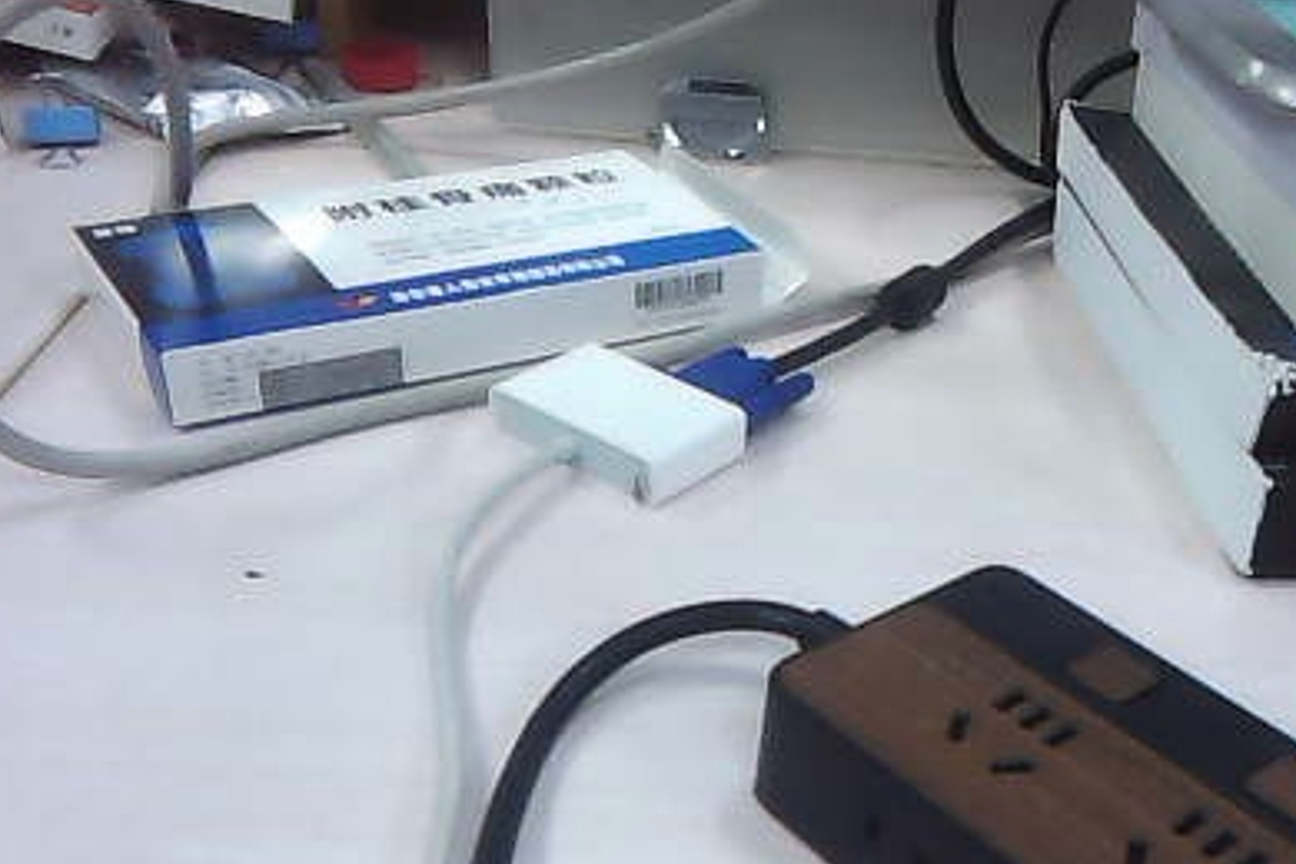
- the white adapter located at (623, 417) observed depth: 40.5 cm
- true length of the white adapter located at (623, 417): 6.3 cm
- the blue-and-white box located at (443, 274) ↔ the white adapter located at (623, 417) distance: 8.9 cm
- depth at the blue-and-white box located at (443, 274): 45.1 cm
